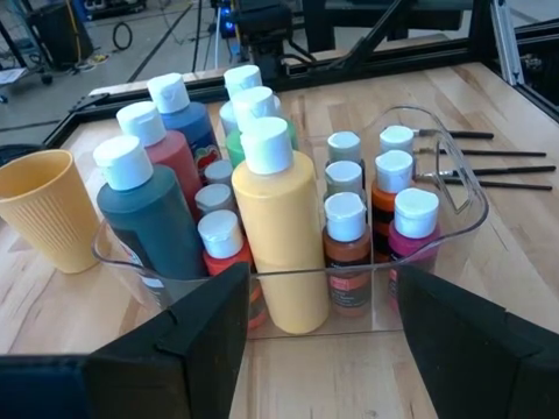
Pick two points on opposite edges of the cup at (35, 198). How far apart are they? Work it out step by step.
Actual span ≈ 11.9 cm
Opposite edges: (18, 158), (66, 272)
Apparent span = √((66 − 18)² + (272 − 158)²) = 124 px
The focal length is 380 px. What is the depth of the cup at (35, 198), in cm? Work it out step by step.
Distance from the camera = focal length × actual span ÷ apparent span = 380 × 11.9 ÷ 124 = 36.5 cm
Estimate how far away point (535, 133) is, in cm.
45.6
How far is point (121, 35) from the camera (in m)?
4.392
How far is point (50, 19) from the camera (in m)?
3.499
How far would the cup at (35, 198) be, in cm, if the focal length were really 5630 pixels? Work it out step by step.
Distance from the camera = focal length × actual span ÷ apparent span = 5630 × 11.9 ÷ 124 = 540.3 cm
